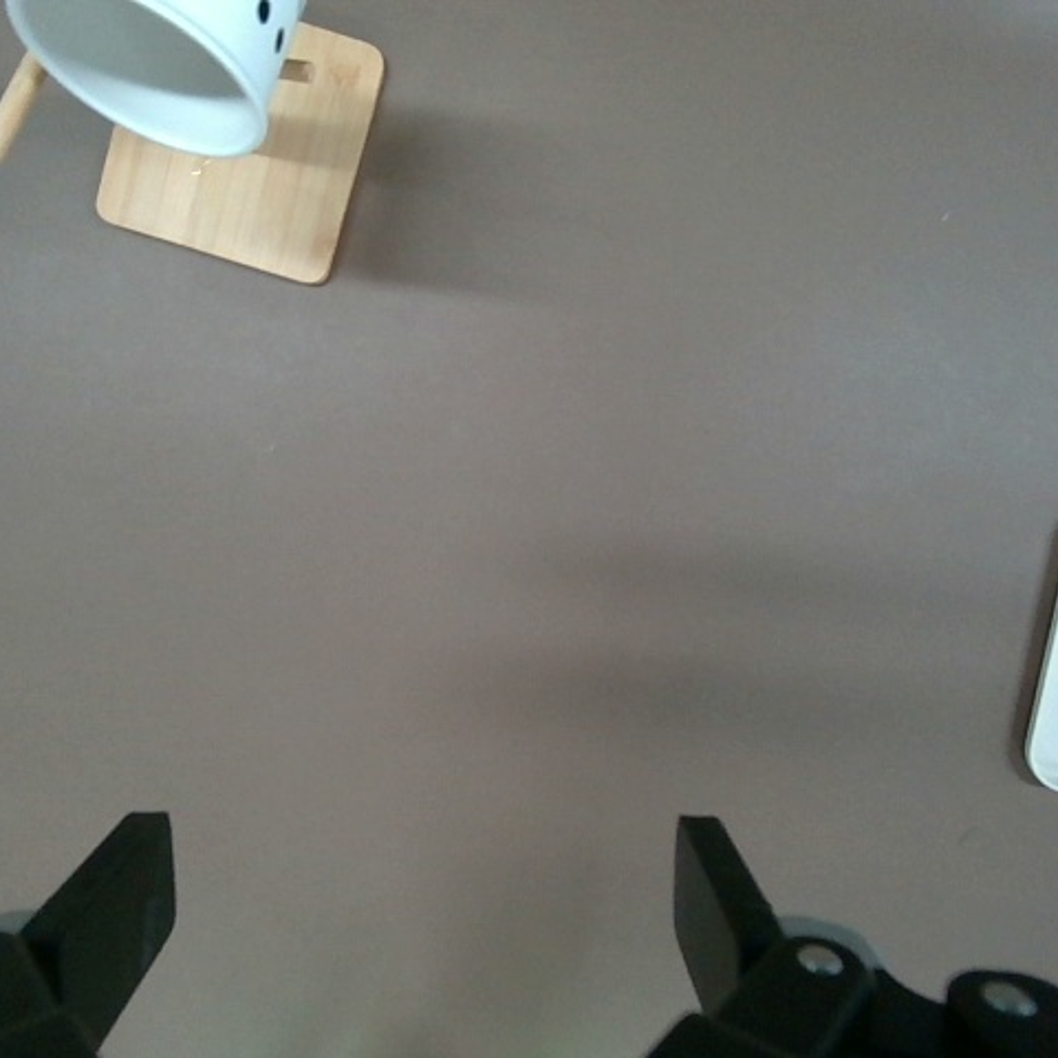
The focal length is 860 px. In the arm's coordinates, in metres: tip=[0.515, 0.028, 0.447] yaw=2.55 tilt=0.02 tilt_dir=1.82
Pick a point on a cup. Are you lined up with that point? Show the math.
Cup: pixel (166, 67)
Spot straight below the gripper: (457, 562)
Gap right in the picture ≈ -0.110 m
Gap up in the picture ≈ 0.238 m
Picture right, in the arm's axes = (cos(yaw), sin(yaw)) = (cos(2.55), sin(2.55)) = (-0.830, 0.558)
Picture up, in the arm's axes = (-sin(yaw), cos(yaw)) = (-0.558, -0.830)
Move = gap right × picture right + gap up × picture up = -0.110 × (-0.830, 0.558) + 0.238 × (-0.558, -0.830) = (-0.042, -0.259) m
Goal = tip + move = (0.515, 0.028) + (-0.042, -0.259) = (0.473, -0.231) m
Length of the move = √((-0.042)² + (-0.259)²) = 0.262 m
Lined up (within 0.02 m)? 0.262 ≥ 0.02, so no
